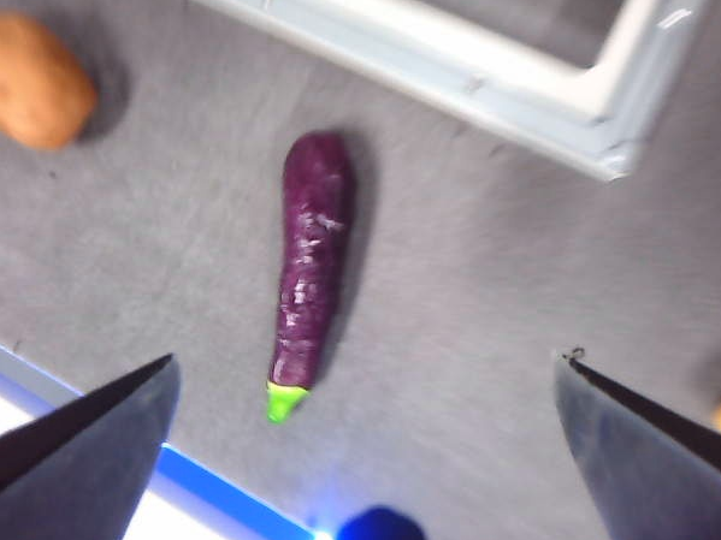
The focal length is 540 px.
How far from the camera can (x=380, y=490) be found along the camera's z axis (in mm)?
325

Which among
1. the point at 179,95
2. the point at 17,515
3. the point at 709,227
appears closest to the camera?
the point at 17,515

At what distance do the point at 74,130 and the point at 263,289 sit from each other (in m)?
0.145

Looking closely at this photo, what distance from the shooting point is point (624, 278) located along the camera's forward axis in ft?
0.996

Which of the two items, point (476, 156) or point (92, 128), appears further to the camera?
point (92, 128)

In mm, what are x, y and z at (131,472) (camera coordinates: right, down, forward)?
(-44, 39, 106)

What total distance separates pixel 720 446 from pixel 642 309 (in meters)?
0.235

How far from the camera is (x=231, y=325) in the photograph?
0.340 meters

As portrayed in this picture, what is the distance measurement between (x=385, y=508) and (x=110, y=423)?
0.261 meters

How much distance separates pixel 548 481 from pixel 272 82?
0.288 meters

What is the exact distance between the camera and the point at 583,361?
1.008ft

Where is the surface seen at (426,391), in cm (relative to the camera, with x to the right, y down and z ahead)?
(3.9, 7.2, 32.2)

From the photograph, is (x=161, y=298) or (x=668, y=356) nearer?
(x=668, y=356)

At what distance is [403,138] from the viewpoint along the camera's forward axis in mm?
324

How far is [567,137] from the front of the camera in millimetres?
309

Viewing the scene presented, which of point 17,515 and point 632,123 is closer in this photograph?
point 17,515

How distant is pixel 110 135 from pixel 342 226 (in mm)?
168

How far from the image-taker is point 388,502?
0.325 metres

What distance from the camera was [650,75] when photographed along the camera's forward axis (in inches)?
11.91

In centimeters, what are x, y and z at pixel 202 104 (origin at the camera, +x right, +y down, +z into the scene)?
(-9.8, -10.4, 34.1)

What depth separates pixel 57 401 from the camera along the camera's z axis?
1.169 feet

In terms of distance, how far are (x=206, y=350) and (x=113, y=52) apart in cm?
19.9

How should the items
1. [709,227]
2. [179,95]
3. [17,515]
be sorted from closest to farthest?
[17,515], [709,227], [179,95]
